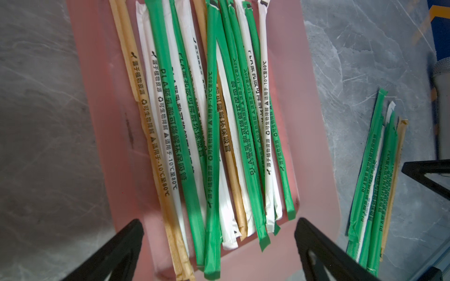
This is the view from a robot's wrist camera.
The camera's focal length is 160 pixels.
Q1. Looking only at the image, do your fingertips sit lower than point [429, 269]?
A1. No

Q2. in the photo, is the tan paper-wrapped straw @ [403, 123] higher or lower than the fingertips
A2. Higher

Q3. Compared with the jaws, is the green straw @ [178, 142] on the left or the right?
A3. Left

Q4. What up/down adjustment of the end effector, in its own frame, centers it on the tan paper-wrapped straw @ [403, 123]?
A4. 21 millimeters down

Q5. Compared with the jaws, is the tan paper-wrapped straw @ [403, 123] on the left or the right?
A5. Right

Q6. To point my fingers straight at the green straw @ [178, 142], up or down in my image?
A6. Up

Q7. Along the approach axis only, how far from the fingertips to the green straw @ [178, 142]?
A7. 55 millimeters

